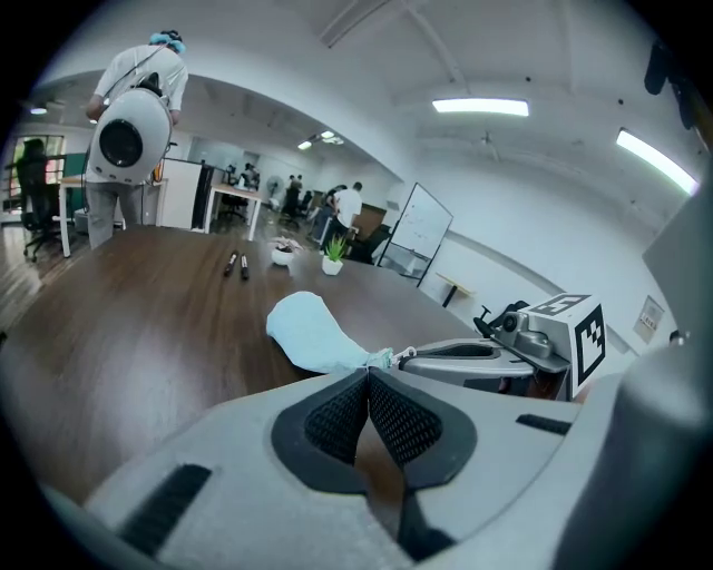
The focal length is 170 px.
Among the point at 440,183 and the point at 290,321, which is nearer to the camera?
the point at 290,321

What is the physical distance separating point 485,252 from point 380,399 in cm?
305.8

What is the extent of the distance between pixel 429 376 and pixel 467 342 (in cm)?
7.1

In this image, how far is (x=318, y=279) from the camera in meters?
0.474

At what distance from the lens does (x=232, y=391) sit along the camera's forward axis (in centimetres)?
13.9

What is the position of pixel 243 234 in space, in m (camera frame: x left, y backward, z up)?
(2.053, -2.472, 0.880)

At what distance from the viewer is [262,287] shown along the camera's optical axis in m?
0.330

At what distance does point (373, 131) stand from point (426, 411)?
140.40 inches

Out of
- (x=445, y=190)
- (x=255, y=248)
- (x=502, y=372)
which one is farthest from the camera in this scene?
(x=445, y=190)

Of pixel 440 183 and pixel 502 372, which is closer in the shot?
pixel 502 372

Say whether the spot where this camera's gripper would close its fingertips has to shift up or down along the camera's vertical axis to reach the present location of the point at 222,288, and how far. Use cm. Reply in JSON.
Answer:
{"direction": "up", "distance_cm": 4.7}

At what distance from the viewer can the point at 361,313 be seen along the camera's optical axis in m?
0.411

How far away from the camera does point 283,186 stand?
4.215 m

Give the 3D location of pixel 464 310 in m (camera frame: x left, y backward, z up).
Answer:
(-1.673, -2.554, -0.409)

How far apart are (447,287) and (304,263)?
110.42 inches

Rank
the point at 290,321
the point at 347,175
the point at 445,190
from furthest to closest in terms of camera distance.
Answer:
1. the point at 347,175
2. the point at 445,190
3. the point at 290,321

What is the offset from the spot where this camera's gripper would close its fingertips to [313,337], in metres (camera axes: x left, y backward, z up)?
(0.078, -0.118, -0.021)

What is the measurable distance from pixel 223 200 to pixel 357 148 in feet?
9.189

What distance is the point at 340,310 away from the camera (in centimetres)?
38.6

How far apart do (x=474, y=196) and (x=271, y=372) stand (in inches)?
135.78

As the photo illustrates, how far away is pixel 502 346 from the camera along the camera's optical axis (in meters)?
0.132

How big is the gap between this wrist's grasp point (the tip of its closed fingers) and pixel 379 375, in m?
0.012

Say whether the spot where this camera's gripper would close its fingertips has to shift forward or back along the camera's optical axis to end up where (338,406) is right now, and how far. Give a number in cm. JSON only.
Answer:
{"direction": "back", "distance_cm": 3.7}

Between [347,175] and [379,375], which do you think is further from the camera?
[347,175]

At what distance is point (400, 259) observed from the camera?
2.965 m

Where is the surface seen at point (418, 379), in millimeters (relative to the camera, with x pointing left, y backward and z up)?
(-34, -94, -58)

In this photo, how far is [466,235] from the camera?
2561mm
